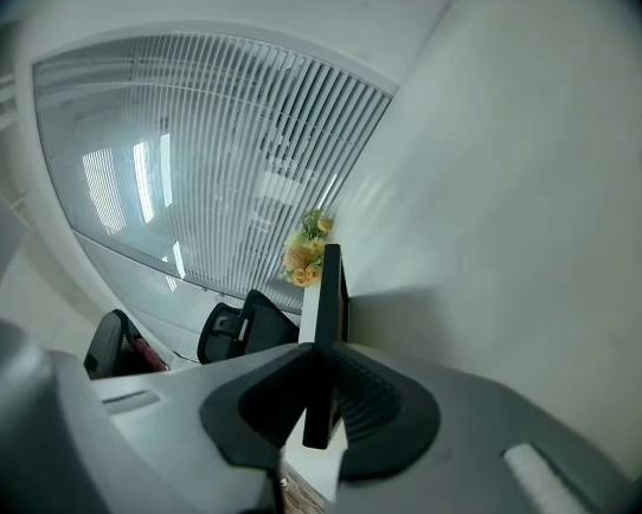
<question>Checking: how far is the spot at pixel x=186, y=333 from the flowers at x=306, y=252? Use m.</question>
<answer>Around 2.232 metres.</answer>
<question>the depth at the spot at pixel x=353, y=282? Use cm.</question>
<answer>Around 26.2 centimetres.</answer>
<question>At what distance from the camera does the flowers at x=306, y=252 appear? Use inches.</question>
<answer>Around 17.5 inches.</answer>
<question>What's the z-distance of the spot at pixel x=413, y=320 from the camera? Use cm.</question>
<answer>Around 13.6 centimetres.</answer>
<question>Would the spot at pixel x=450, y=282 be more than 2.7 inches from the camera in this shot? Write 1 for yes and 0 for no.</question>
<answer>1</answer>
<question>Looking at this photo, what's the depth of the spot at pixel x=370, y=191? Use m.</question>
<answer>Around 0.312 metres.</answer>
